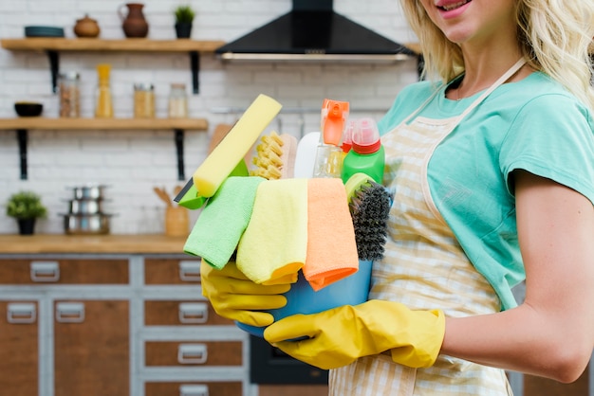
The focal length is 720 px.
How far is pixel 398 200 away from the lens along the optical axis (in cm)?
102

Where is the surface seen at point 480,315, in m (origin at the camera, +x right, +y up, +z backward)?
(0.23, -0.15, -0.90)

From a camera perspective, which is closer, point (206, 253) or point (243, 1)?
point (206, 253)

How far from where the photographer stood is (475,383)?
3.30ft

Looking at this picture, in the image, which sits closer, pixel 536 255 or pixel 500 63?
pixel 536 255

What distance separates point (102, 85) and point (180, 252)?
1145 mm

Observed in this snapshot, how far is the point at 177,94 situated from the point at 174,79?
165 mm

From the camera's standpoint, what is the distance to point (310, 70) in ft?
13.0

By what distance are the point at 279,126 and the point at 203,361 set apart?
137 cm

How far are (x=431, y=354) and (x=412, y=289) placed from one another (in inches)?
5.5

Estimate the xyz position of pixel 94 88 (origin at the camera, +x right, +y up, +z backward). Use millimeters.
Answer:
(-1117, 604, -3957)

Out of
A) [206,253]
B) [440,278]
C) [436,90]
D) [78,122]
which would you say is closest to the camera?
[206,253]

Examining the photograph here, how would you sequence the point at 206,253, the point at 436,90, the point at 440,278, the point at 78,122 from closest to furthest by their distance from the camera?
the point at 206,253 < the point at 440,278 < the point at 436,90 < the point at 78,122

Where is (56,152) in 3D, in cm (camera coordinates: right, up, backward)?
(-133, 25, -397)

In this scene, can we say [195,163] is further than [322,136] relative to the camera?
Yes

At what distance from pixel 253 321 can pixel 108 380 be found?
2.58 m

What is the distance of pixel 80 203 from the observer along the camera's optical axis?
3.78 m

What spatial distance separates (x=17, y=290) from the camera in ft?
10.8

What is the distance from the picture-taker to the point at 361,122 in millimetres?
987

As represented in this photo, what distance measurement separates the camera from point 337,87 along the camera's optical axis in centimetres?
397

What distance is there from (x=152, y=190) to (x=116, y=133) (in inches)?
14.8

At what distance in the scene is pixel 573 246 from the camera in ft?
2.70

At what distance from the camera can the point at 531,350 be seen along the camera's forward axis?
84cm
